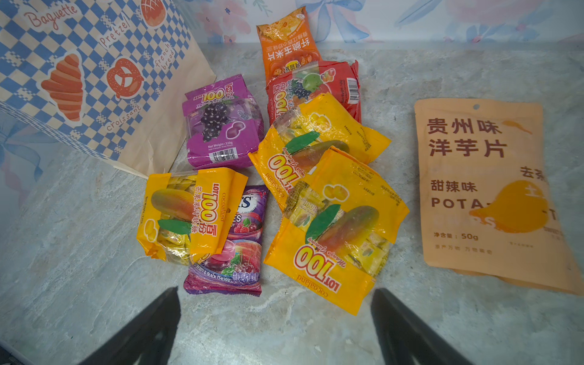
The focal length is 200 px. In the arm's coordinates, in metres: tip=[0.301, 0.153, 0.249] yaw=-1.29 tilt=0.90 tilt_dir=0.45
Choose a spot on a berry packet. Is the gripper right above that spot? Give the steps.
Berry packet: at (233, 253)
Where the gripper would land: (308, 287)
Offset right in the image ≈ -0.116 m
Offset up in the image ≈ 0.043 m
Image right, in the arm's axes = (cos(yaw), sin(yaw)) = (cos(-1.29), sin(-1.29)) = (0.277, -0.961)
Image up, in the arm's axes = (-sin(yaw), cos(yaw)) = (0.961, 0.277)
Move = offset right · image right + offset up · image up = -0.116 · (0.277, -0.961) + 0.043 · (0.961, 0.277) = (0.009, 0.123) m
New position = tip + move = (0.301, 0.153) + (0.009, 0.123) = (0.310, 0.276) m
Length of the move = √(0.009² + 0.123²) = 0.123 m
Lined up (within 0.02 m)? 0.123 ≥ 0.02, so no
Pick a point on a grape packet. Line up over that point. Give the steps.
Grape packet: at (221, 126)
Where the gripper would land: (308, 287)
Offset right in the image ≈ -0.144 m
Offset up in the image ≈ 0.241 m
Image right, in the arm's axes = (cos(yaw), sin(yaw)) = (cos(-1.29), sin(-1.29)) = (0.277, -0.961)
Image up, in the arm's axes = (-sin(yaw), cos(yaw)) = (0.961, 0.277)
Move = offset right · image right + offset up · image up = -0.144 · (0.277, -0.961) + 0.241 · (0.961, 0.277) = (0.192, 0.205) m
New position = tip + move = (0.301, 0.153) + (0.192, 0.205) = (0.493, 0.358) m
Length of the move = √(0.192² + 0.205²) = 0.281 m
Lined up before the move (within 0.02 m)? 0.281 ≥ 0.02, so no
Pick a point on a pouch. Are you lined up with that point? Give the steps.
Pouch: at (484, 183)
Where the gripper would land: (308, 287)
Offset right in the image ≈ 0.239 m
Offset up in the image ≈ 0.121 m
Image right, in the arm's axes = (cos(yaw), sin(yaw)) = (cos(-1.29), sin(-1.29)) = (0.277, -0.961)
Image up, in the arm's axes = (-sin(yaw), cos(yaw)) = (0.961, 0.277)
Move = offset right · image right + offset up · image up = 0.239 · (0.277, -0.961) + 0.121 · (0.961, 0.277) = (0.182, -0.196) m
New position = tip + move = (0.301, 0.153) + (0.182, -0.196) = (0.483, -0.043) m
Length of the move = √(0.182² + (-0.196)²) = 0.267 m
Lined up (within 0.02 m)? 0.267 ≥ 0.02, so no
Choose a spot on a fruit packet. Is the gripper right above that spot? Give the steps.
Fruit packet: at (315, 85)
Where the gripper would land: (308, 287)
Offset right in the image ≈ 0.028 m
Offset up in the image ≈ 0.301 m
Image right, in the arm's axes = (cos(yaw), sin(yaw)) = (cos(-1.29), sin(-1.29)) = (0.277, -0.961)
Image up, in the arm's axes = (-sin(yaw), cos(yaw)) = (0.961, 0.277)
Move = offset right · image right + offset up · image up = 0.028 · (0.277, -0.961) + 0.301 · (0.961, 0.277) = (0.297, 0.056) m
New position = tip + move = (0.301, 0.153) + (0.297, 0.056) = (0.598, 0.209) m
Length of the move = √(0.297² + 0.056²) = 0.302 m
Lined up (within 0.02 m)? 0.302 ≥ 0.02, so no
